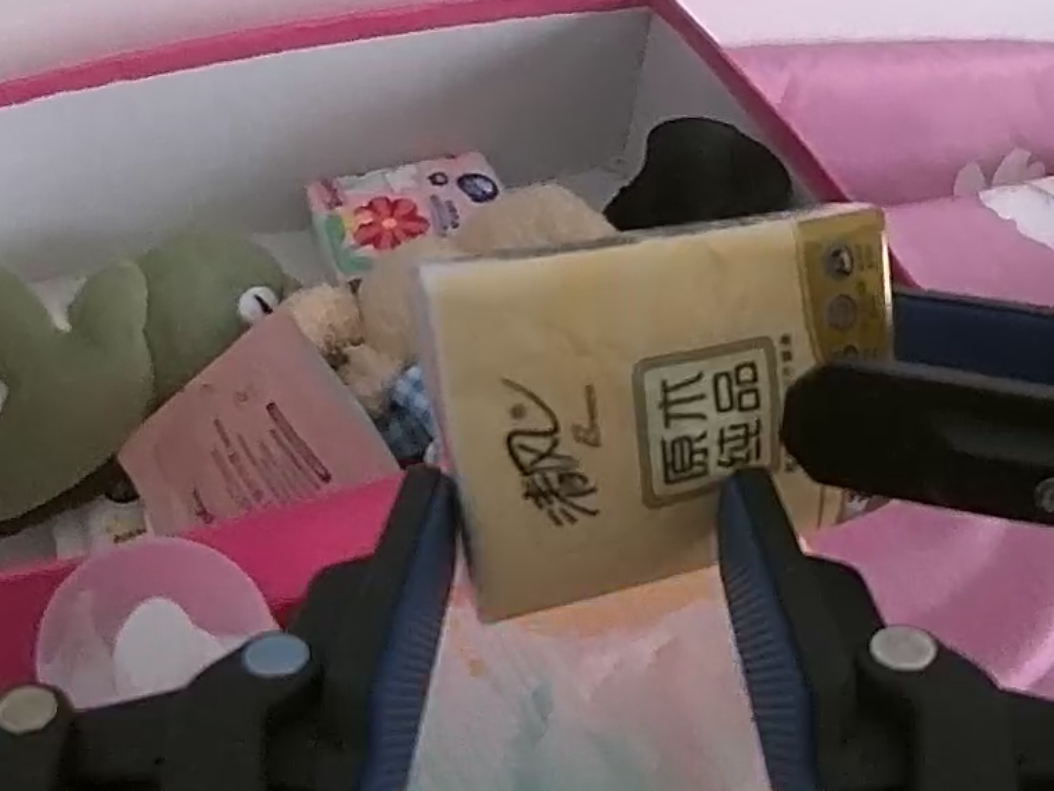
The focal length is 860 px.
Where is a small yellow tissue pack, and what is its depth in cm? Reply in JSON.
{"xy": [605, 381], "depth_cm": 11.5}
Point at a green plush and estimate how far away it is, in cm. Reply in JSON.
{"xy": [198, 276], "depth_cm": 23.8}
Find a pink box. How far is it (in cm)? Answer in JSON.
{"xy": [51, 175], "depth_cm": 25.8}
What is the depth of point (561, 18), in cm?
31.0
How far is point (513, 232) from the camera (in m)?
0.257
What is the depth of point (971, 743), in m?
0.062
